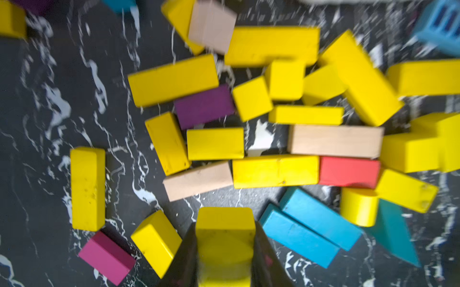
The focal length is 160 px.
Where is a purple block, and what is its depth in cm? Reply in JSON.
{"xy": [209, 105], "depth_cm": 16.4}
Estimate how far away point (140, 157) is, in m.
0.189
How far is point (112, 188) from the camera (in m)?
0.196
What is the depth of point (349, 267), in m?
0.201
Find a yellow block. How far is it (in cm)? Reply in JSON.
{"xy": [87, 157], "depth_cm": 17.6}
